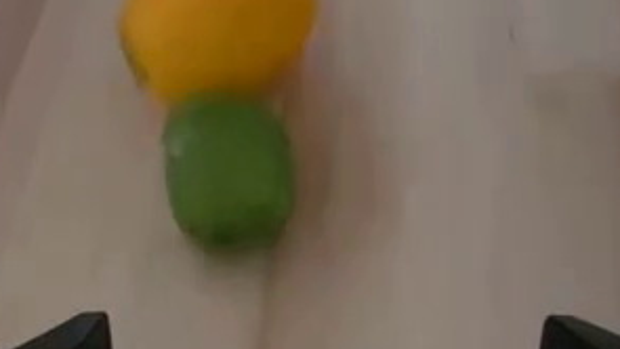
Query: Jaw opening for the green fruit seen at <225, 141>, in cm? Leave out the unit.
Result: 4.0
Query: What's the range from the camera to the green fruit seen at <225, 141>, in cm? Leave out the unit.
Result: 21.3
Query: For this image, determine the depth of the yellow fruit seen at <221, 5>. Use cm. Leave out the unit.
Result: 22.5
